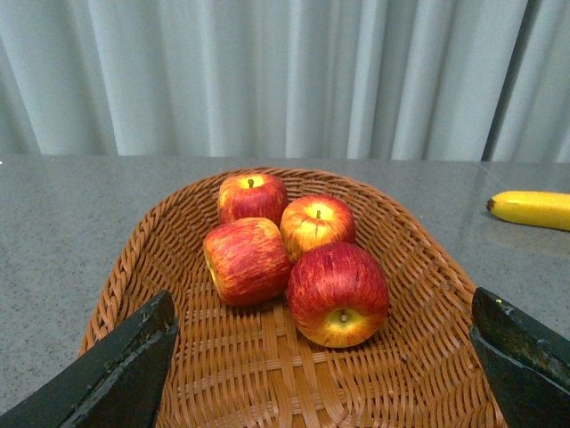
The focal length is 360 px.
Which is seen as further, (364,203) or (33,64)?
(33,64)

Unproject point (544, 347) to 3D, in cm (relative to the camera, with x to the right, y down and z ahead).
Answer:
(5.6, 2.7, 7.6)

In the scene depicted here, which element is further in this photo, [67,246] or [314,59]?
[314,59]

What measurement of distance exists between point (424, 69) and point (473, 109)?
0.356ft

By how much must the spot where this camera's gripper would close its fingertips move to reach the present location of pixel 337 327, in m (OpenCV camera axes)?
(0.027, 0.051, 0.134)

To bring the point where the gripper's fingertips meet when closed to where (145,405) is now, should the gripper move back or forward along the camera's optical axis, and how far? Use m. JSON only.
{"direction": "back", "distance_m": 0.020}

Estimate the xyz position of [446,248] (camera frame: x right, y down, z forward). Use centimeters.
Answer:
(17.8, 3.2, 38.8)

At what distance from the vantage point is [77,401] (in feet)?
0.200

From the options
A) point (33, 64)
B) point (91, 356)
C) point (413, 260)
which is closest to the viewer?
point (91, 356)

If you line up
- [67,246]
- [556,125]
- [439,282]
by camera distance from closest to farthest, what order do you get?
[439,282], [67,246], [556,125]

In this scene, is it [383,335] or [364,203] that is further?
[364,203]

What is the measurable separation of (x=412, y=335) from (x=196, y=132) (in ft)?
1.696

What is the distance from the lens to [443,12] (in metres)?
0.525

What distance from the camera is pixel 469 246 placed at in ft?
1.285

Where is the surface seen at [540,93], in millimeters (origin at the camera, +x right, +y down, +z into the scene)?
(416, -205, 573)

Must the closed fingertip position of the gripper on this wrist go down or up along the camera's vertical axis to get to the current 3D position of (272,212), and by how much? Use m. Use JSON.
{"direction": "up", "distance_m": 0.027}

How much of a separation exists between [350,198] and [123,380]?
318mm

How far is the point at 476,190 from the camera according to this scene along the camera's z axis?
0.523 m

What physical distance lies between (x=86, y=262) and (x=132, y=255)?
0.132 metres

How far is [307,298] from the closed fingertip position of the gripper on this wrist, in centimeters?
12.8

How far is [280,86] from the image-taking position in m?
0.593

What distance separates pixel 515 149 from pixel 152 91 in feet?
2.078

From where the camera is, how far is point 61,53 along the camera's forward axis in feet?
1.868

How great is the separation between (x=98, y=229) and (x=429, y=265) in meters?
0.359

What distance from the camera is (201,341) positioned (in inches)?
10.23

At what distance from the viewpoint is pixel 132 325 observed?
0.080 meters

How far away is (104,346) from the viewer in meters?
0.074
